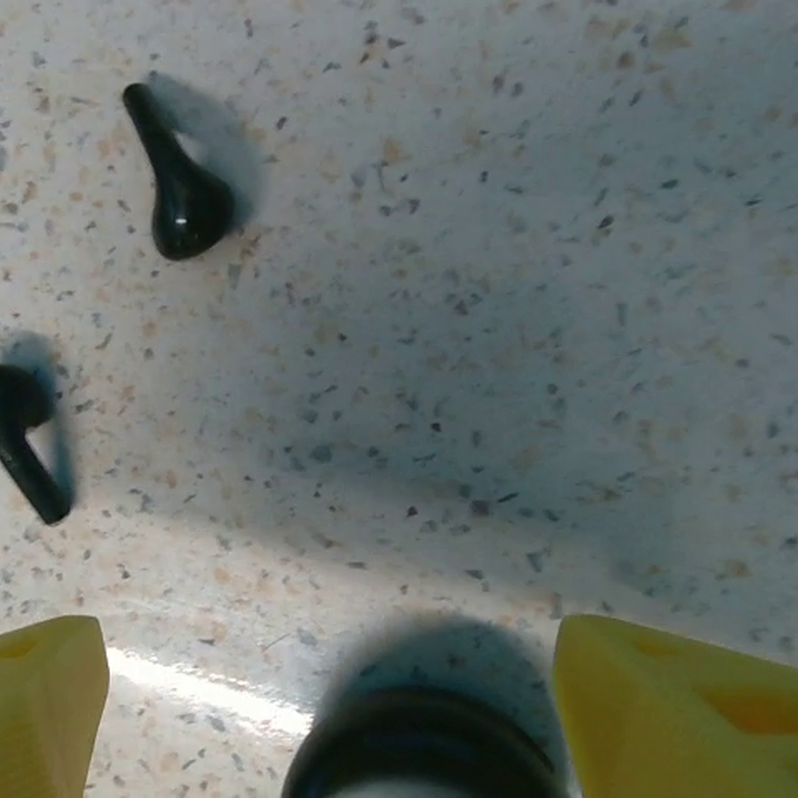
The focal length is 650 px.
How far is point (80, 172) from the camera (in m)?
0.12
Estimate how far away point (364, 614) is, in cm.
11.8
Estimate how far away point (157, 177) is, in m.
0.11
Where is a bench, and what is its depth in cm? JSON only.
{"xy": [582, 300], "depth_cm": 10.5}
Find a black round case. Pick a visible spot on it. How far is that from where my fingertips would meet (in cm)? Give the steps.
Where the fingertips would meet: pixel (327, 647), depth ≈ 9.3 cm
Black round case: pixel (424, 748), depth ≈ 10.4 cm
Forward = object depth - fingertip depth = 10.4 - 9.3 = 1.1 cm
Right of the fingertips ≈ 1.6 cm
Down from the fingertips ≈ 2.0 cm
Total distance = sqrt(forward^2 + right^2 + down^2) = sqrt(1.1^2 + 1.6^2 + 2.0^2) = 2.8 cm
